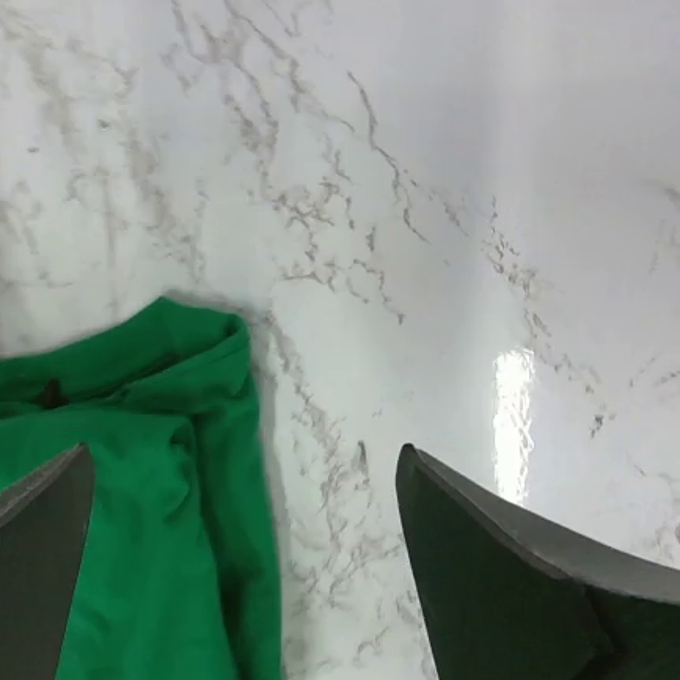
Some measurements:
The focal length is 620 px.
### Operator check: the green cloth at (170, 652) left or right of TCP?
left

### Can you tell how far the green cloth is from the camera? No need to be exact.
10 inches

